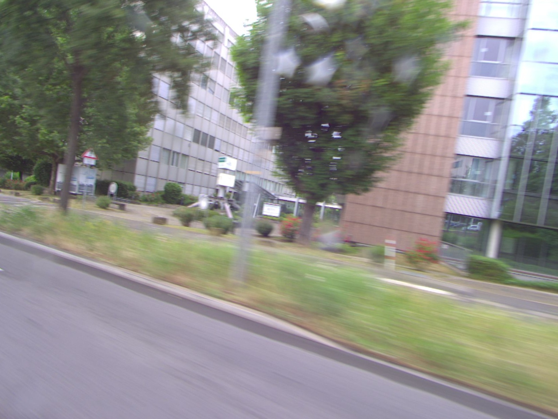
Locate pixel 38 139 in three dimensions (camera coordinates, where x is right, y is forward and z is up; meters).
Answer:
(-16.32, 23.20, 4.59)

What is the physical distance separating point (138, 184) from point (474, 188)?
30364 mm

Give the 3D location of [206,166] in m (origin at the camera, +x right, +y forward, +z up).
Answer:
(-9.63, 45.84, 5.48)

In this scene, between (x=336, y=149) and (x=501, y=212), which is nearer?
(x=336, y=149)

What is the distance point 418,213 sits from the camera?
21969mm

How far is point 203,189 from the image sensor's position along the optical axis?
46.0 m

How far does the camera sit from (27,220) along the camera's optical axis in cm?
1003

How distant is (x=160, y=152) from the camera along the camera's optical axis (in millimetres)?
37906

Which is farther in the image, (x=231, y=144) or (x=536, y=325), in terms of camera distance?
(x=231, y=144)

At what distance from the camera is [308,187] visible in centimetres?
1476

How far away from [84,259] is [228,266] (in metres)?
3.07

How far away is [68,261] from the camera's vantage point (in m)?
7.11

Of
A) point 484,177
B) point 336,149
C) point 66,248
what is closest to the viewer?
point 66,248

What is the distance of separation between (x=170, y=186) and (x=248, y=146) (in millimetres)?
22811

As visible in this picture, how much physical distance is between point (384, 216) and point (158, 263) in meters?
18.2

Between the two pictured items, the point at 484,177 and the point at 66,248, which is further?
the point at 484,177

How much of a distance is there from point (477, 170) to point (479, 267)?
8.41 metres

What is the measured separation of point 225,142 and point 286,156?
35467 millimetres

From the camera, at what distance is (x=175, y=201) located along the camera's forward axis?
34.9 m

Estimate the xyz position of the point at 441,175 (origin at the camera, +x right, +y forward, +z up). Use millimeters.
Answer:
(10142, 21781, 2018)

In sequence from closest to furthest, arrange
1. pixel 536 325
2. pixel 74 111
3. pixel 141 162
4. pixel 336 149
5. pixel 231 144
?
pixel 536 325
pixel 74 111
pixel 336 149
pixel 141 162
pixel 231 144

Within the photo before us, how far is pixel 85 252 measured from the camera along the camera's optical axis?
7524 mm

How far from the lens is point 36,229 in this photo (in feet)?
29.5
